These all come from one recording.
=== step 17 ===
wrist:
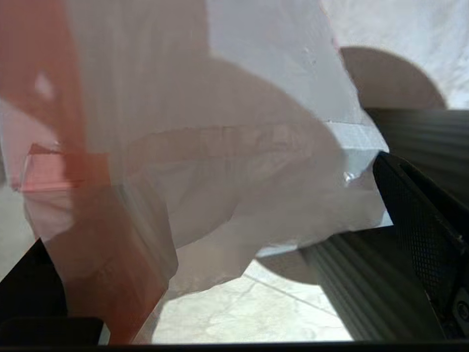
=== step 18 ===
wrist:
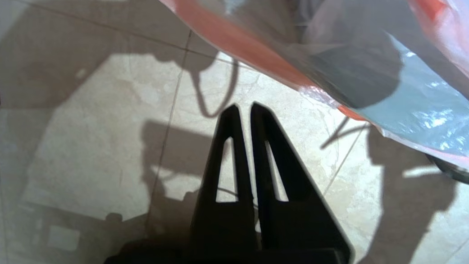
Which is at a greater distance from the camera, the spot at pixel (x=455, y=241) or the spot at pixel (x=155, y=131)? The spot at pixel (x=455, y=241)
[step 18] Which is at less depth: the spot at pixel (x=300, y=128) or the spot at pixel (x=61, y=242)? The spot at pixel (x=300, y=128)
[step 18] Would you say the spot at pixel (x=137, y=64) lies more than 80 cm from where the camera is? Nope
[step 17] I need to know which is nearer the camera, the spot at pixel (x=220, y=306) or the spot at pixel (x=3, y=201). The spot at pixel (x=3, y=201)
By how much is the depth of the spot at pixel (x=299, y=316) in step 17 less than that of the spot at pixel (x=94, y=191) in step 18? 15 cm
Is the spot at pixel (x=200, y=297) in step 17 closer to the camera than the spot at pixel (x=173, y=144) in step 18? Yep
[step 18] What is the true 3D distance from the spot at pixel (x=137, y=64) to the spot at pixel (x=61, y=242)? Roughly 47 cm
